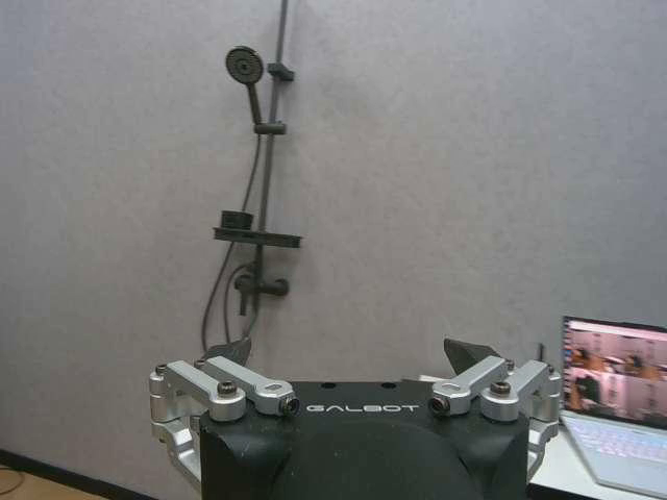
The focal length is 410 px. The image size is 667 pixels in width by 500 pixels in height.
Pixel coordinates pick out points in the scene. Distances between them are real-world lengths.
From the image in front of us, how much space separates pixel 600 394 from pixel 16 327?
214.4cm

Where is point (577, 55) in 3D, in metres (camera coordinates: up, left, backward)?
(0.556, -0.700, -1.147)

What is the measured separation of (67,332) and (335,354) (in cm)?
114.6

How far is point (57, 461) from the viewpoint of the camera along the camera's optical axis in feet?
5.571

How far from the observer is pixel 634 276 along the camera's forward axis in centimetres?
111.6

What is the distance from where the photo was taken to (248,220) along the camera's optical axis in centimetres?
135.2

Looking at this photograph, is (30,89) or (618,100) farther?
(30,89)

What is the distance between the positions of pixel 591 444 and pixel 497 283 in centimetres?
48.9

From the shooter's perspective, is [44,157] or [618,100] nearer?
[618,100]

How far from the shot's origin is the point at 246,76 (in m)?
1.241

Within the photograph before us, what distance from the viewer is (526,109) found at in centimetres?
118.6

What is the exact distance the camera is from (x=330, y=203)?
1.355m

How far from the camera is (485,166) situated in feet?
4.000

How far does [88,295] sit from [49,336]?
278 mm

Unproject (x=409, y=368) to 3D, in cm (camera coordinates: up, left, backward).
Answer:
(-36.5, -25.0, -128.8)

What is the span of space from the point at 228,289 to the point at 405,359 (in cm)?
65.5

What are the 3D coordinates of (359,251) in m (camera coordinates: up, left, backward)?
(0.003, -0.095, -1.329)

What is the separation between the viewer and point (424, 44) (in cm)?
126.5

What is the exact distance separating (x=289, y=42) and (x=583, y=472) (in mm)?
1432

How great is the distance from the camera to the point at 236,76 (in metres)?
1.246

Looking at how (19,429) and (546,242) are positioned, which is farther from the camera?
(19,429)
